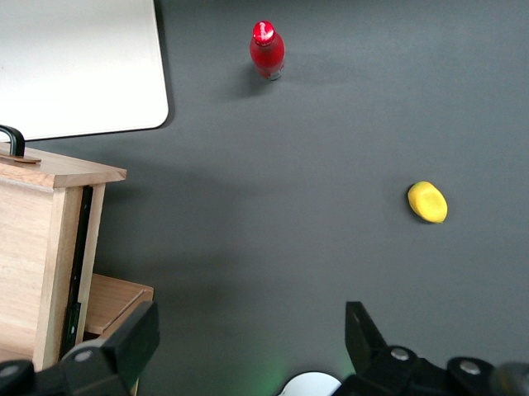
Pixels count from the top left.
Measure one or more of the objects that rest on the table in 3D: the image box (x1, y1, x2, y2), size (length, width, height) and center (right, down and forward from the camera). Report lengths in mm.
1. red bottle: [250, 21, 285, 80], [48, 45, 173], [7, -218, 498] mm
2. yellow lemon: [407, 182, 448, 224], [80, 55, 34], [305, 8, 597] mm

